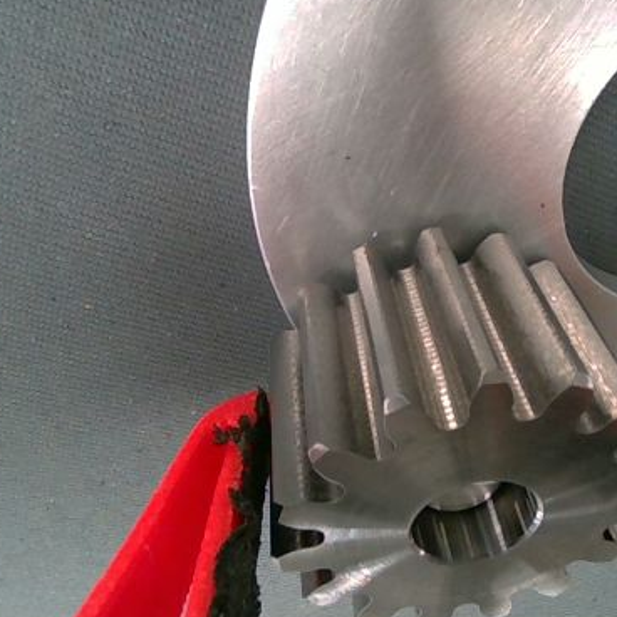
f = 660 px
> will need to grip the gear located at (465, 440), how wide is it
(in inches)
1.8 in
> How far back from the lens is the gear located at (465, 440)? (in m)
0.072 m
